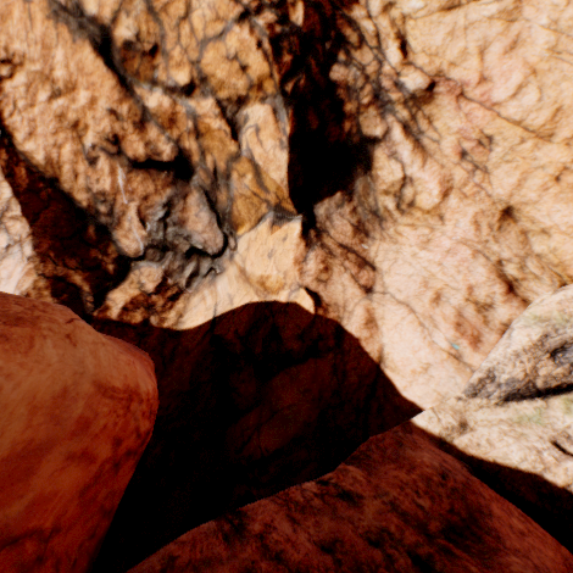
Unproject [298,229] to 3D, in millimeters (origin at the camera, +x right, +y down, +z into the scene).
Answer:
(304, -1766, 12575)

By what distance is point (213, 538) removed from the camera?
19.2ft

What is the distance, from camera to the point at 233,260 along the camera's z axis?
14216 mm

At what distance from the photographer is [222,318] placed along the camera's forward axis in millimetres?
12817

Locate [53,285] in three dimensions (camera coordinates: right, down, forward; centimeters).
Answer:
(-809, -1, 1276)

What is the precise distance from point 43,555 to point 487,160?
524 inches

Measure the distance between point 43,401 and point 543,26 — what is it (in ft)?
51.0

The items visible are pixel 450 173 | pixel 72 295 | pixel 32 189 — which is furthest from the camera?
pixel 32 189

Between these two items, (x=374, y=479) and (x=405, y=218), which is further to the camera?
(x=405, y=218)

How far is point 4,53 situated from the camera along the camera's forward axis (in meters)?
13.6

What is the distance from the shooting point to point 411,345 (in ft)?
32.8

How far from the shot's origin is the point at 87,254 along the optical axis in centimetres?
1438

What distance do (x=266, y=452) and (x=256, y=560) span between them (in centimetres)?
409

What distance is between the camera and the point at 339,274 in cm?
1174

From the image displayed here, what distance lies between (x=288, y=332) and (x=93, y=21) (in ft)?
38.4

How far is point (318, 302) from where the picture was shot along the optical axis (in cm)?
1094

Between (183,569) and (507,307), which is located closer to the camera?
(183,569)

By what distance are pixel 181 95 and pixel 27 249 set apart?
297 inches

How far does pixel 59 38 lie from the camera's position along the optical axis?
12.9 metres

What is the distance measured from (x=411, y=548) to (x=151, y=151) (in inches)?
533

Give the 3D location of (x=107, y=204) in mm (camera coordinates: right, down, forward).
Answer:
(-7044, -3201, 14846)

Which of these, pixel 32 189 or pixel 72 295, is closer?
pixel 72 295

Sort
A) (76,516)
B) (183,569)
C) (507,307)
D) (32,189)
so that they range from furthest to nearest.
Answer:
1. (32,189)
2. (507,307)
3. (183,569)
4. (76,516)
